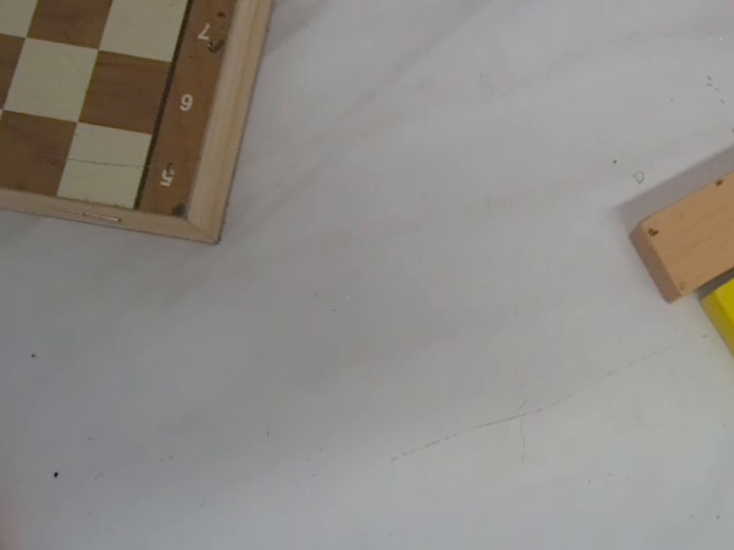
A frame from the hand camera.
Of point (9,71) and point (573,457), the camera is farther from point (9,71).
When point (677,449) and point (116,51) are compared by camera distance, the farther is point (116,51).
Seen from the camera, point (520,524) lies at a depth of 204 millimetres.
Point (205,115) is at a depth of 224 millimetres.
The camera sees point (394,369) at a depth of 224 millimetres.
